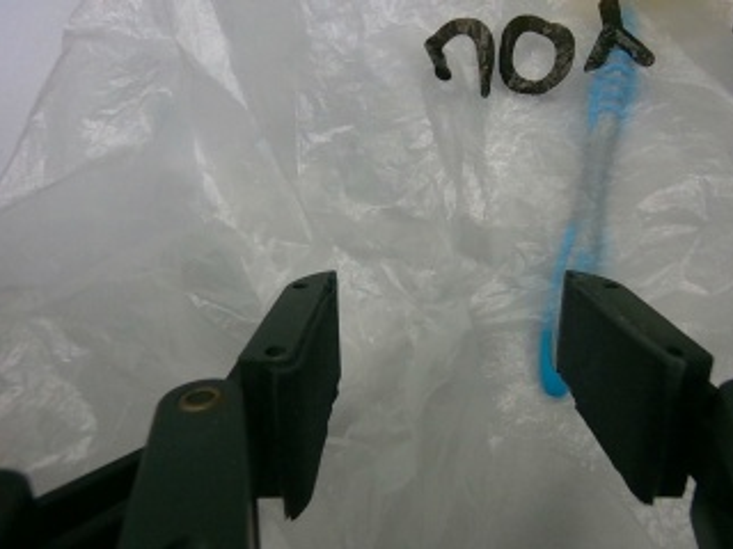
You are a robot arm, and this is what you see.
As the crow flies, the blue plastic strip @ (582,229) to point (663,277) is 26 millimetres.
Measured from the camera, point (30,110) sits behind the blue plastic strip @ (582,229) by 40 millimetres.
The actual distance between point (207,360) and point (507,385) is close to 85 millimetres.
